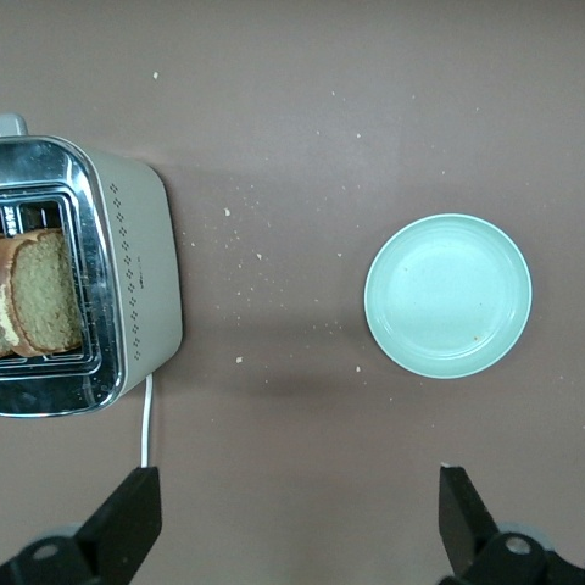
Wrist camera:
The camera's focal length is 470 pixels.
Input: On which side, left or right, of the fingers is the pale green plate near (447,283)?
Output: right
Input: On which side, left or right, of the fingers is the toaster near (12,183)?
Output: left
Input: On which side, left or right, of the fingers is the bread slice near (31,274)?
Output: left
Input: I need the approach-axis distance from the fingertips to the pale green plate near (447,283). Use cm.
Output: approximately 42 cm
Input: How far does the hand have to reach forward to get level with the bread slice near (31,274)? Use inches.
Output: approximately 9 in
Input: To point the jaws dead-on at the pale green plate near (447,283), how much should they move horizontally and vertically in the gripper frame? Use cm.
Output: right: 15 cm, up: 4 cm
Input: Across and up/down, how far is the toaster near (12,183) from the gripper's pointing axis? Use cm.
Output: left: 26 cm, up: 14 cm
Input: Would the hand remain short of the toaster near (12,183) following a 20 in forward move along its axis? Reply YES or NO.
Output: NO
